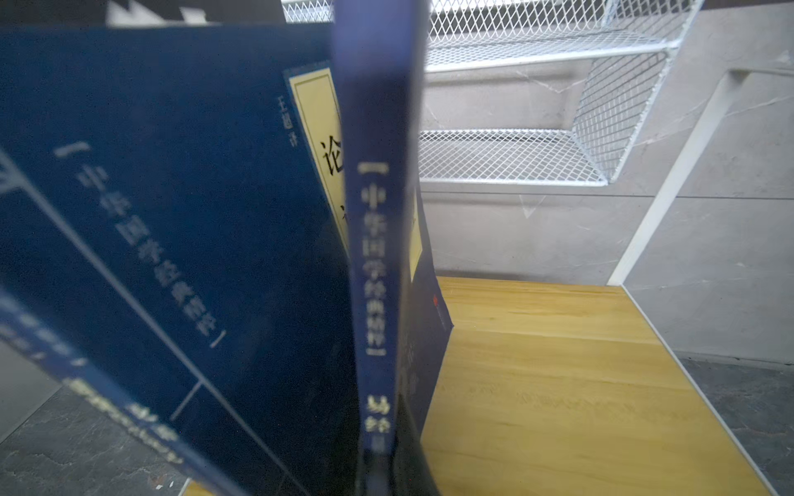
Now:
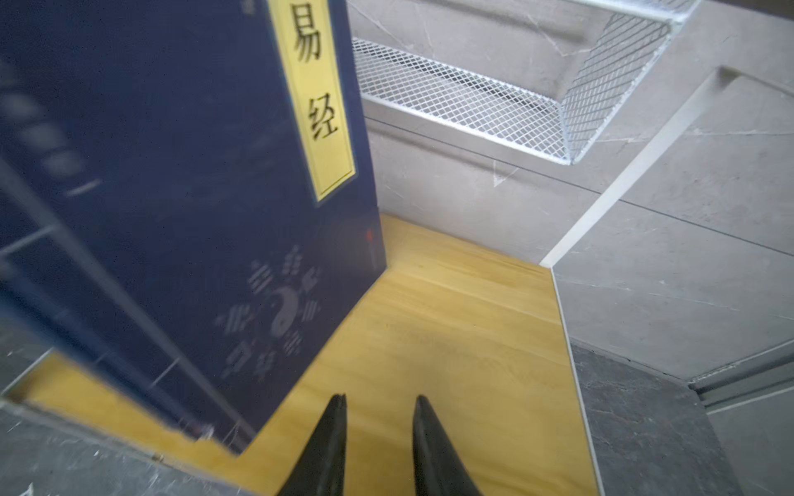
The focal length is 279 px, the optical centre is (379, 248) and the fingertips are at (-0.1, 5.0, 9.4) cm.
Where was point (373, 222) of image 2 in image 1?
[435, 287]
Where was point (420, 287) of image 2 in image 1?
[498, 340]
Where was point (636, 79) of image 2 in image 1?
[650, 99]
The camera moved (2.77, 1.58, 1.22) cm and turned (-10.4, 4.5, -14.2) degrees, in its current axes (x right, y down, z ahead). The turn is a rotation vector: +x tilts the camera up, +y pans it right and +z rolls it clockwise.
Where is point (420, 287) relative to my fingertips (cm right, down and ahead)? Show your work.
Match in image 1: (498, 340)
Lens distortion: small, but non-square pixels can throw off triangulation
Depth by eye ≈ 20.8 cm
Right of the camera ≈ 3.0 cm
Down from the camera ≈ 2.7 cm
From the fingertips = (right, down, depth) - fingertips = (3.0, 2.7, 20.8) - (-0.1, 5.0, 9.4) = (3.1, -2.3, 11.4) cm
Between the fingers? no
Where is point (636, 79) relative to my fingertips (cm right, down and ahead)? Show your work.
Match in image 1: (650, 99)
Lens distortion: small
Corrected for the turn = (650, 99) rotated by (10.4, -4.5, 14.2) degrees = (667, 116)
Disparity in y = 116 - 79 = 37 px
Pixels from centre = 116 - 248 = -132 px
Depth = (focal length * move down - pixels from centre * move ahead) / disparity = (279 * 1.58 - (-132) * 1.22) / 37 = (440.82 - (-161.04)) / 37 = 601.86 / 37 = 16.3 cm
Right of the camera ≈ 15.1 cm
Down from the camera ≈ -9.3 cm
From the fingertips = (right, down, depth) - fingertips = (15.1, -9.3, 16.3) - (-0.1, 5.0, 9.4) = (15.2, -14.3, 6.9) cm
Between the fingers? no
